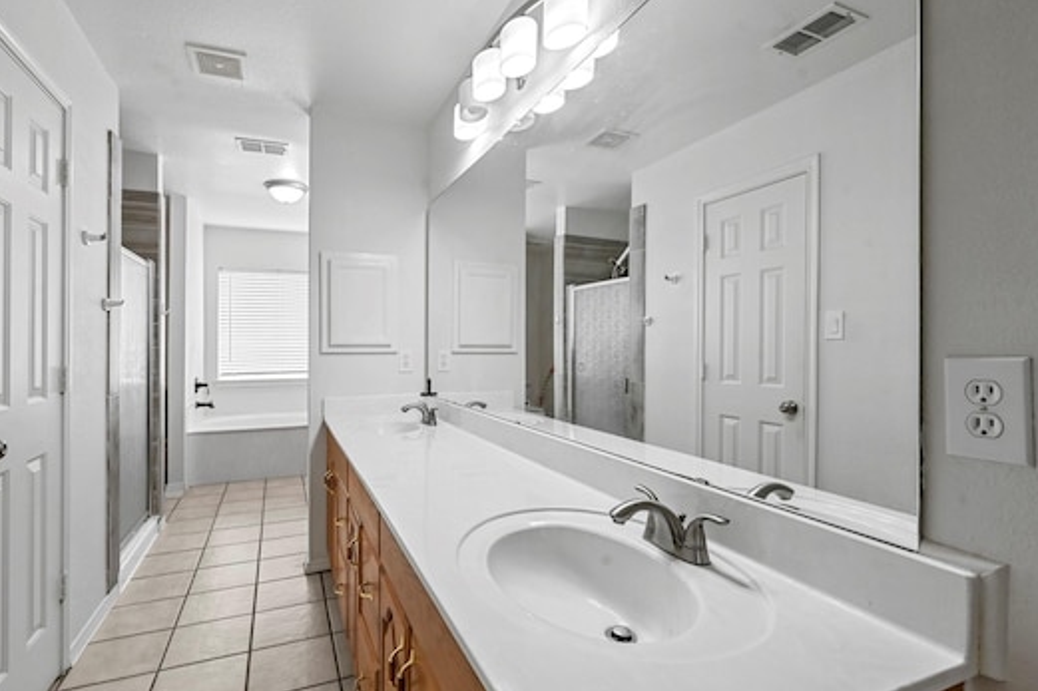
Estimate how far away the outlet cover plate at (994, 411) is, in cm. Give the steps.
Endpoints: (989, 355), (989, 462)
Actual span ≈ 12.1 cm
Span in the image = 462 - 355 = 107 px
Focal length ≈ 520 px
Depth = focal length × actual span / span in the image = 520 × 12.1 / 107 = 58.8 cm
